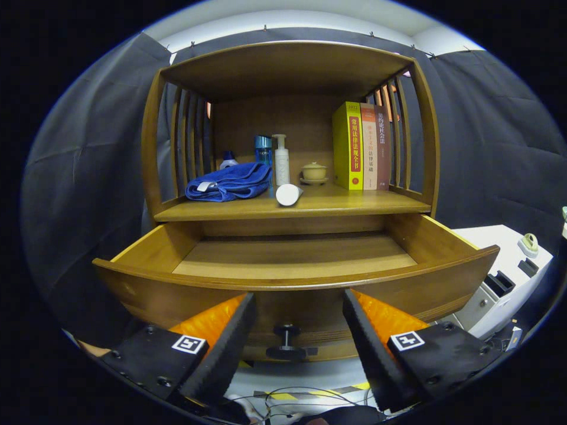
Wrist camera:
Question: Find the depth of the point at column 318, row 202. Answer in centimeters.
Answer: roughly 35.4cm

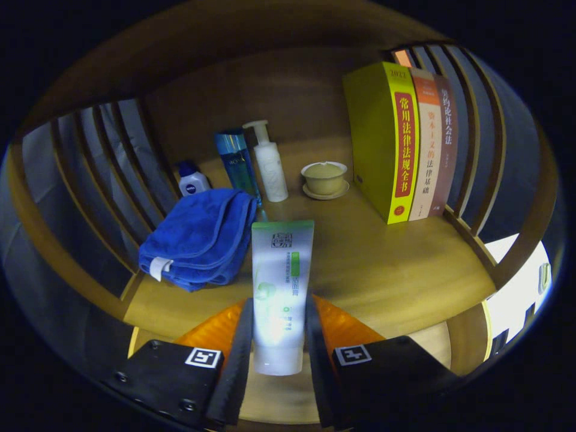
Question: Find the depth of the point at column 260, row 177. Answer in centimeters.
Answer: roughly 44.5cm

